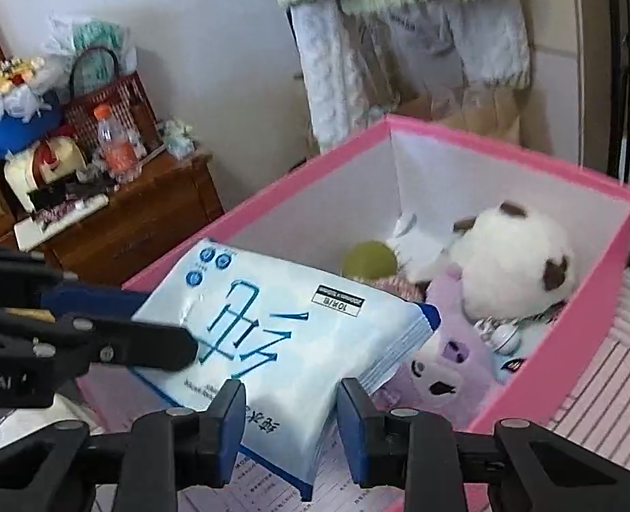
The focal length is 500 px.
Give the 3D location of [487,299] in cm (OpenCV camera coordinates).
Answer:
(10.3, 2.5, 29.0)

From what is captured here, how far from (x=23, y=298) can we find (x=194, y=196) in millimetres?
928

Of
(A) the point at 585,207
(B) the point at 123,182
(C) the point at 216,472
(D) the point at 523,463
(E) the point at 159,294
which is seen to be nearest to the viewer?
(D) the point at 523,463

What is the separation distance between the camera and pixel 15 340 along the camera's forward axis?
0.436 feet

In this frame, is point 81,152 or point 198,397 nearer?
point 198,397

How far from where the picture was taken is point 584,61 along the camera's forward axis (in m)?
1.015

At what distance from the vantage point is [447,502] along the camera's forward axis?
2.54 inches

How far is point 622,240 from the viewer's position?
246 millimetres

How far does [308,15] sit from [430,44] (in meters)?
0.585

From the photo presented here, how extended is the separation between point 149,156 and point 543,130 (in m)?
0.992

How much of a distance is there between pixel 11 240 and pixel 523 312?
42.78 inches

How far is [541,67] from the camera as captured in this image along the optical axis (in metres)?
1.111

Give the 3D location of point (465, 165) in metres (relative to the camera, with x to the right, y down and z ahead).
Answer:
(0.108, -0.066, 0.349)

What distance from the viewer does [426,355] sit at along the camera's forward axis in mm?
276

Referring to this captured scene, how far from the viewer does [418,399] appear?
0.267 m

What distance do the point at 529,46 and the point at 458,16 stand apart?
20.1cm

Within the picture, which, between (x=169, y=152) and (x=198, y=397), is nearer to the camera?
(x=198, y=397)

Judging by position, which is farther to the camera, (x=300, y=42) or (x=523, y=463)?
(x=300, y=42)

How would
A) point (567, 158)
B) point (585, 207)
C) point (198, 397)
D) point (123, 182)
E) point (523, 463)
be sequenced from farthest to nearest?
point (567, 158)
point (123, 182)
point (585, 207)
point (198, 397)
point (523, 463)

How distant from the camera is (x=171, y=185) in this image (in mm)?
1063

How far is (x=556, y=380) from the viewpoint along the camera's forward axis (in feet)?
0.781

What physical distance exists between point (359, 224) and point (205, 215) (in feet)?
2.597

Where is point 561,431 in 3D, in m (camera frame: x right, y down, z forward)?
(0.151, 0.104, 0.268)
